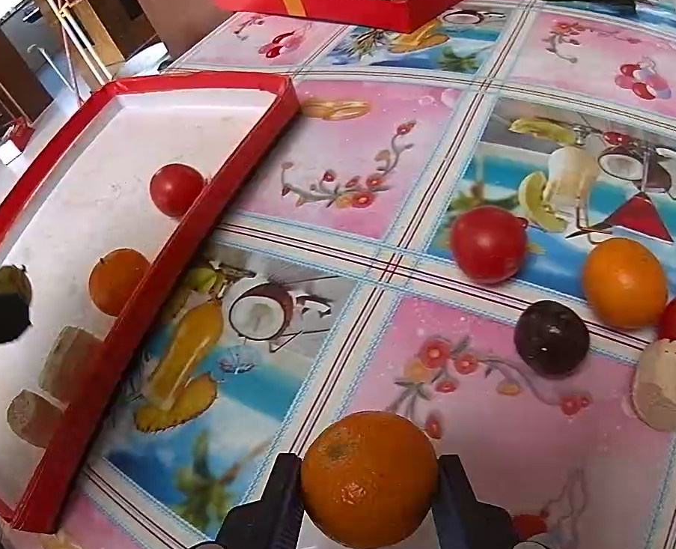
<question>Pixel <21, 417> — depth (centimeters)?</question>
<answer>roughly 18 cm</answer>
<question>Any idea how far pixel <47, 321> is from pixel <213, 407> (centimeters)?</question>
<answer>roughly 14 cm</answer>
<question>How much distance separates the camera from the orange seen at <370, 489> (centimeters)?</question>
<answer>roughly 9 cm</answer>
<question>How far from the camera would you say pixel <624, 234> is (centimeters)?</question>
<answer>roughly 18 cm</answer>
